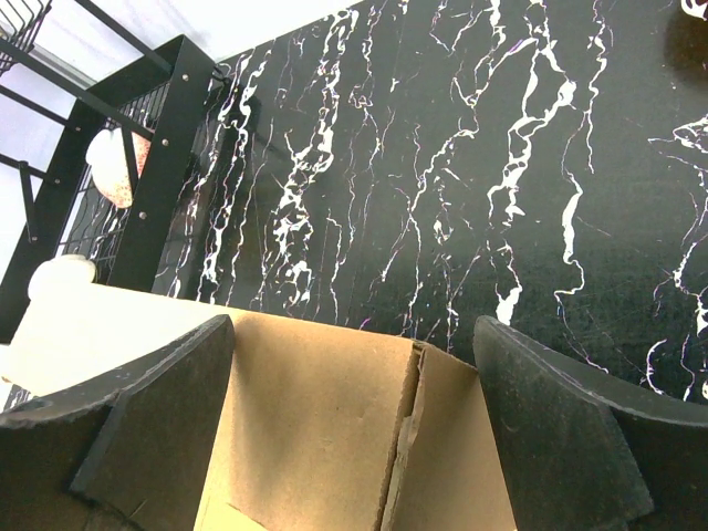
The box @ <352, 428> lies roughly 3.9 centimetres from the fingertips.
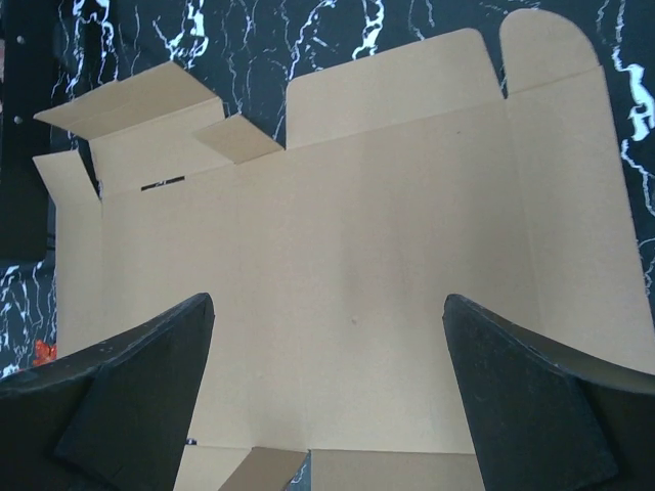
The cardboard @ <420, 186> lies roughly 19.0 centimetres from the fingertips.
